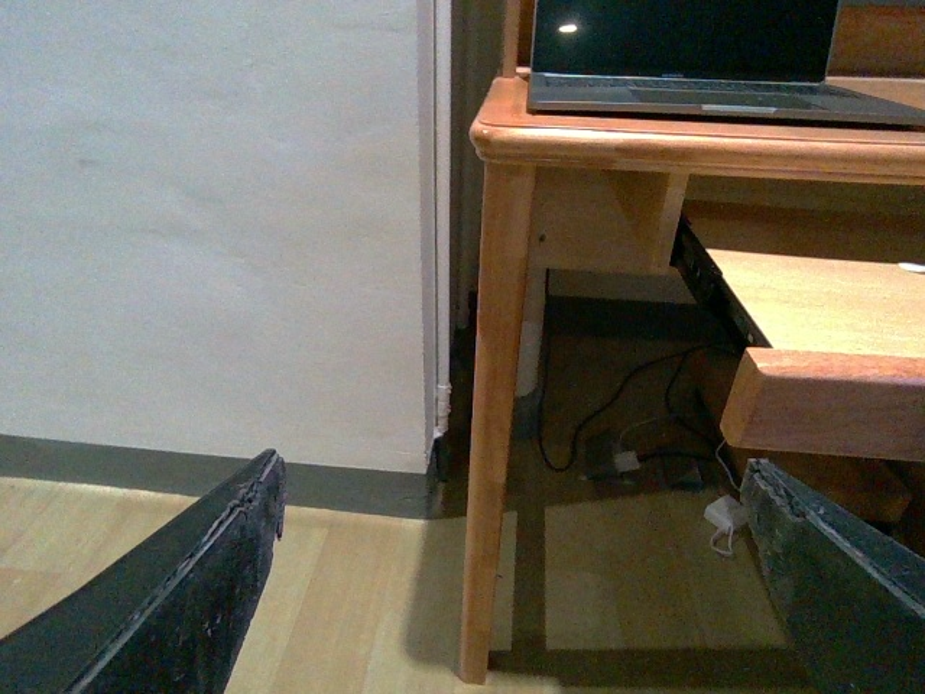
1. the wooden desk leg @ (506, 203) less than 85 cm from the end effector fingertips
yes
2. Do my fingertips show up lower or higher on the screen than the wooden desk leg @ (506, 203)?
lower
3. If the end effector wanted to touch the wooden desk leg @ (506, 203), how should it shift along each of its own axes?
right by 2.5 cm, down by 4.7 cm, forward by 34.8 cm
